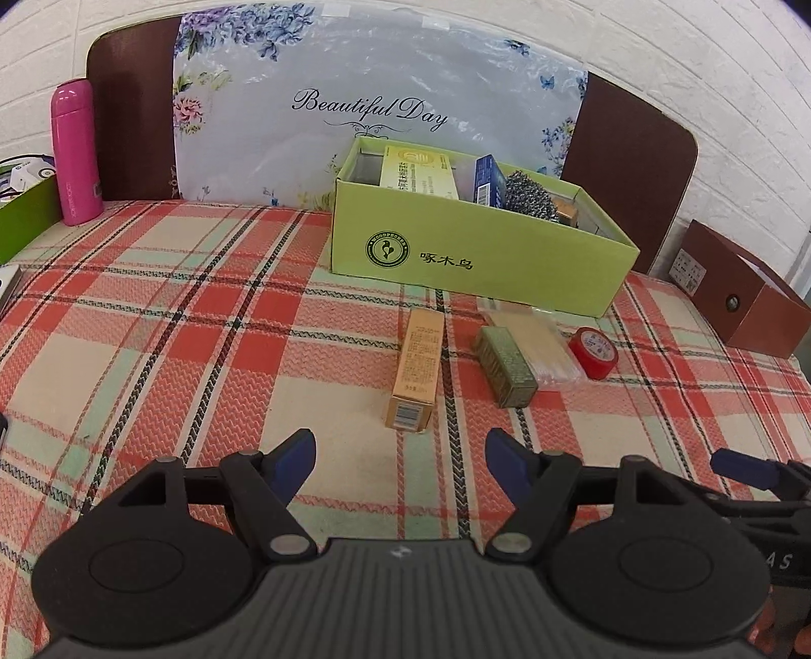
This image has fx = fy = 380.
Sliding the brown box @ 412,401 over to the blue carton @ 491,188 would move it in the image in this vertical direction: up.
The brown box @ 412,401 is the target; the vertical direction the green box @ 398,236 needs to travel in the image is down.
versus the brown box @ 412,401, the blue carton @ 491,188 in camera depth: farther
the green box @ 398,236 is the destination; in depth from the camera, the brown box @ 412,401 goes farther
